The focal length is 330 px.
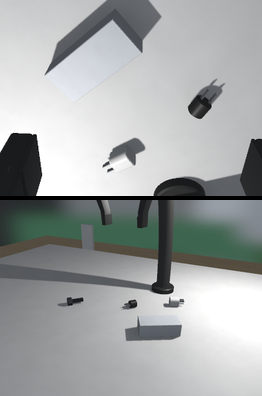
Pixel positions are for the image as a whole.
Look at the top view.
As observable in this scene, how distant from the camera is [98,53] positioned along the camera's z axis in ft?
1.327

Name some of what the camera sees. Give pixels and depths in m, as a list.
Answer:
- charger (121, 159): 0.508 m
- box (95, 56): 0.407 m
- plug (200, 105): 0.456 m

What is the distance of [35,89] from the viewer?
48.2 cm

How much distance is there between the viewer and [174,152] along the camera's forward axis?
0.536 meters

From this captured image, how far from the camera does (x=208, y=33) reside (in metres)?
0.427

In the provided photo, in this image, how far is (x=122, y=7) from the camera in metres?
0.413

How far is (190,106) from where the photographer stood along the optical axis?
0.468 meters
